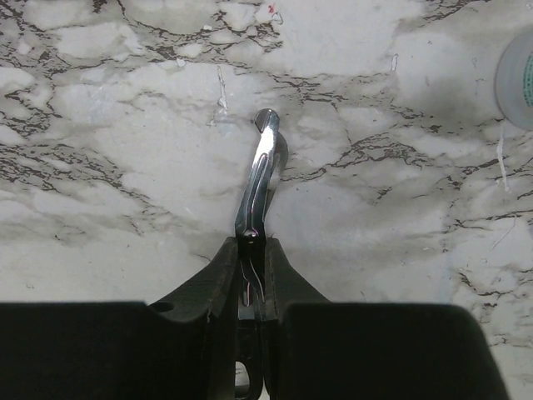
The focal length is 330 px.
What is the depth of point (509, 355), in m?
0.175
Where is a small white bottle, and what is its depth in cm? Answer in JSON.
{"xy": [515, 68], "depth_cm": 13.1}
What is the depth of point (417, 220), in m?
0.155
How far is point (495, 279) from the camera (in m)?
0.164
